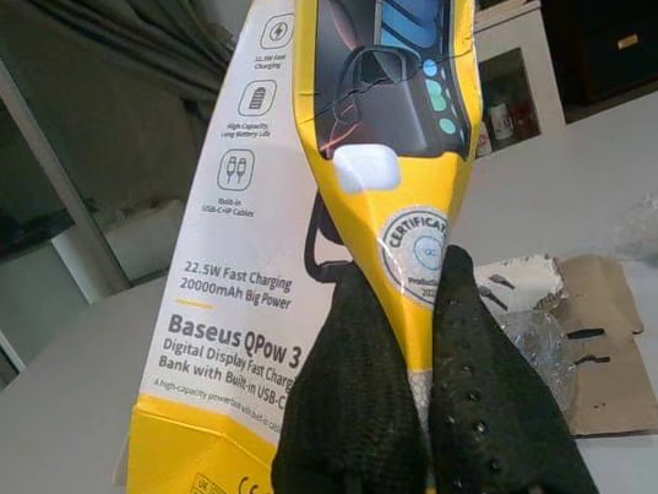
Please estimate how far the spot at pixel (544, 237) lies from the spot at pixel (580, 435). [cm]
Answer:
24.0cm.
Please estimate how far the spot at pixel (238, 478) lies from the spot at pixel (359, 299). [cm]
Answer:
8.8cm.
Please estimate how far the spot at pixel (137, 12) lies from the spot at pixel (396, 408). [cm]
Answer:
143.9cm.
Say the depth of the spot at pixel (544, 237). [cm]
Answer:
44.4cm.
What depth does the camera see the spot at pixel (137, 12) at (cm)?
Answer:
126.8cm.
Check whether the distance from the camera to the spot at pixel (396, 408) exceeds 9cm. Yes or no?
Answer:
No.
